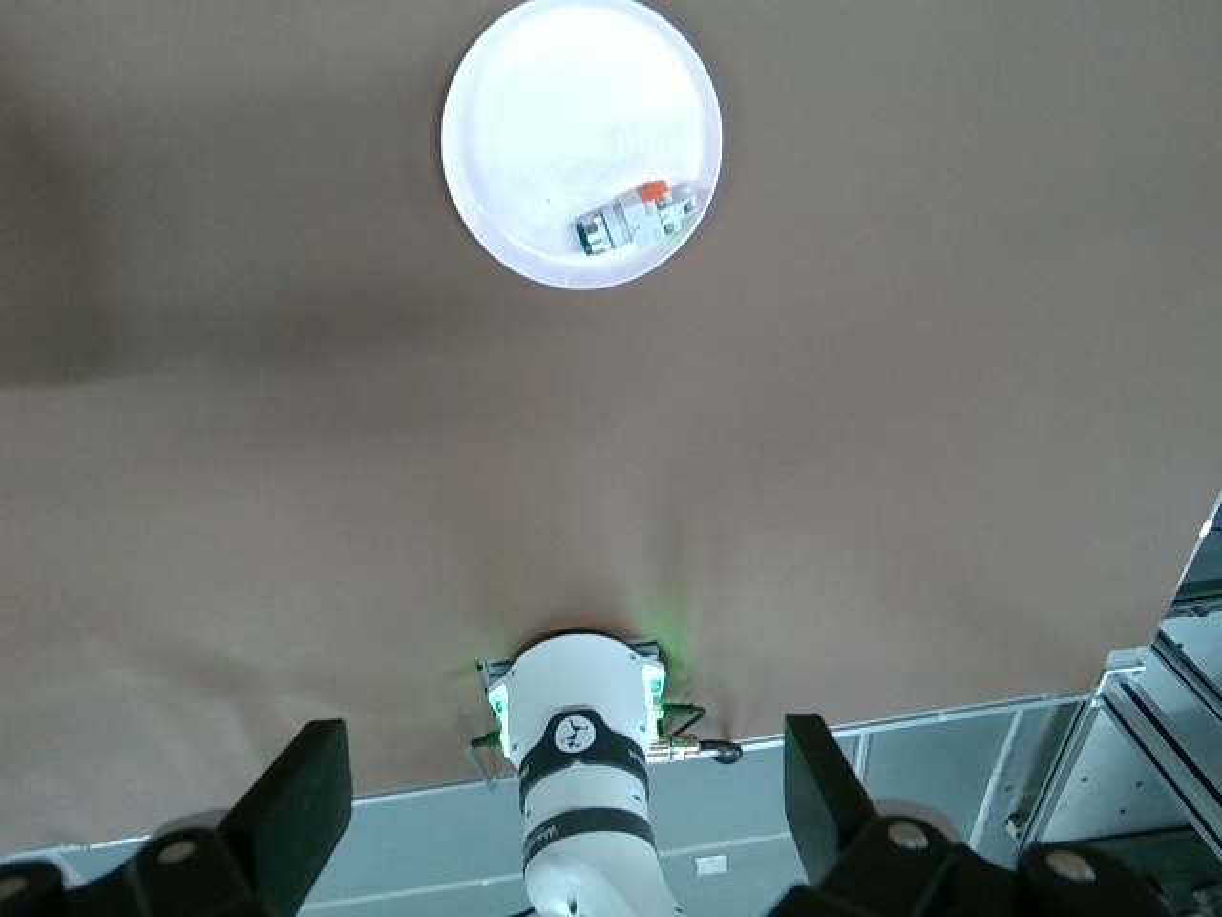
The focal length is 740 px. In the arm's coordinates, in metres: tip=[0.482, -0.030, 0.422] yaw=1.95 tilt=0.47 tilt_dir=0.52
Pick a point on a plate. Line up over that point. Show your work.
Plate: pixel (556, 134)
Where the gripper would land: (549, 217)
Gap right in the picture ≈ 0.008 m
Gap up in the picture ≈ 0.054 m
Picture right, in the arm's axes = (cos(yaw), sin(yaw)) = (cos(1.95), sin(1.95)) = (-0.370, 0.929)
Picture up, in the arm's axes = (-sin(yaw), cos(yaw)) = (-0.929, -0.370)
Move = gap right * picture right + gap up * picture up = 0.008 * (-0.370, 0.929) + 0.054 * (-0.929, -0.370) = (-0.053, -0.013) m
New position = tip + move = (0.482, -0.030) + (-0.053, -0.013) = (0.429, -0.043) m
Length of the move = sqrt((-0.053)^2 + (-0.013)^2) = 0.055 m
Already lined up (within 0.02 m)? 0.055 >= 0.02, so no
